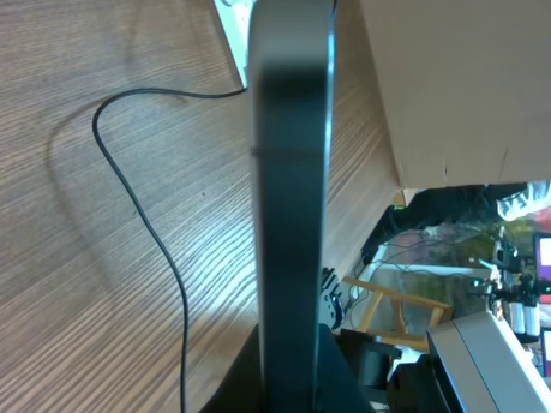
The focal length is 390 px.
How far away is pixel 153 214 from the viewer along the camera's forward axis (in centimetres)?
40.1

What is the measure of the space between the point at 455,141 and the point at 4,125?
0.79 meters

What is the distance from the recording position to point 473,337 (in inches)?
4.91

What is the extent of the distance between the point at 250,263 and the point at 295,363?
0.46m

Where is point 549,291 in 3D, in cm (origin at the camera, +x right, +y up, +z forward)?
(133.8, -41.4, 182.8)

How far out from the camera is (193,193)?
44.3 cm

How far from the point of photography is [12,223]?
0.30 metres

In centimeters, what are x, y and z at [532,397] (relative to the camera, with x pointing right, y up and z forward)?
(7.6, -5.7, 11.1)

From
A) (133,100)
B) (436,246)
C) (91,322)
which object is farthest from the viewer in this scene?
(436,246)

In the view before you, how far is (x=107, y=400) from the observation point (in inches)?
14.26

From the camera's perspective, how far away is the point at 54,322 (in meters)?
0.33

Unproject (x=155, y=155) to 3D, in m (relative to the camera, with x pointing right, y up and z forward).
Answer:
(-0.123, 0.052, 0.404)

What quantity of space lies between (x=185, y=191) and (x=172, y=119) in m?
0.08

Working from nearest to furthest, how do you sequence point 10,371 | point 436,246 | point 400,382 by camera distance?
point 400,382 < point 10,371 < point 436,246

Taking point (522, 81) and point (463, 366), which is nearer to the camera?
point (463, 366)

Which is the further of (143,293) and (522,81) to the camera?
(522,81)

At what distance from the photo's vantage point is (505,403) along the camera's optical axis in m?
0.11

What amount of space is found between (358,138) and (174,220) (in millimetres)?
458

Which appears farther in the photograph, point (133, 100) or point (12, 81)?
point (133, 100)

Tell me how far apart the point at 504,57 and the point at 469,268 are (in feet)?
5.34

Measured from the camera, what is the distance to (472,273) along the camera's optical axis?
2009mm

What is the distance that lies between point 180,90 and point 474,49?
0.58m

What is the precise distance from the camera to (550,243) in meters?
2.14
